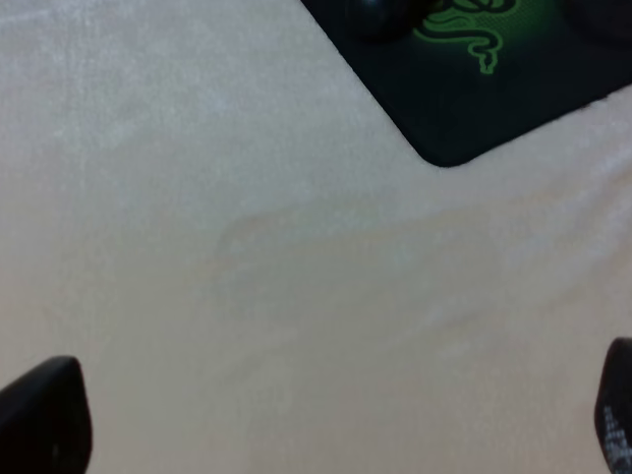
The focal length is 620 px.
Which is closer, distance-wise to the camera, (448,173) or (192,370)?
(192,370)

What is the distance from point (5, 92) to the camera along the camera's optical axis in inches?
18.00

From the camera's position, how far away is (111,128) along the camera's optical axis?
17.26 inches

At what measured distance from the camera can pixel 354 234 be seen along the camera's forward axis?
15.45 inches

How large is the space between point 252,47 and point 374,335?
249 millimetres

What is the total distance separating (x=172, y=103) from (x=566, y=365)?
314 mm

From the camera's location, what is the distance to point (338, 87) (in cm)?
45.5

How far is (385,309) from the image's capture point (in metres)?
0.366

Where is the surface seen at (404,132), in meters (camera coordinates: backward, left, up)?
(-0.432, -0.062, 0.073)

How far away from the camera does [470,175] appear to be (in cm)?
41.3

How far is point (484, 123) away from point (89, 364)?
30.1 centimetres

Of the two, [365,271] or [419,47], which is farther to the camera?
[419,47]

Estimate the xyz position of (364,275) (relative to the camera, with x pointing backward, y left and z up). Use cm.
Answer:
(-37.8, -3.0, -2.3)

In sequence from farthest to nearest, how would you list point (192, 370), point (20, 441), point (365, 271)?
point (365, 271)
point (192, 370)
point (20, 441)

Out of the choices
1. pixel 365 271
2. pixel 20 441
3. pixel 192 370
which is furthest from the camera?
pixel 365 271

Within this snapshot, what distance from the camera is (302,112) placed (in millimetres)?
444

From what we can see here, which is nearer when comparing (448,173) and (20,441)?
(20,441)

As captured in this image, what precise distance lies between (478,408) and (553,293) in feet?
0.283

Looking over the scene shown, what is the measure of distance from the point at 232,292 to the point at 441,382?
0.435ft

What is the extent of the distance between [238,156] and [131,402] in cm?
17.6

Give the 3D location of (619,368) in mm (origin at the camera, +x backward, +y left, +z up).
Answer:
(-119, -58, -25)

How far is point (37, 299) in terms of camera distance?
14.70 inches

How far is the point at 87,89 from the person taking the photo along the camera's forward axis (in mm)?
458
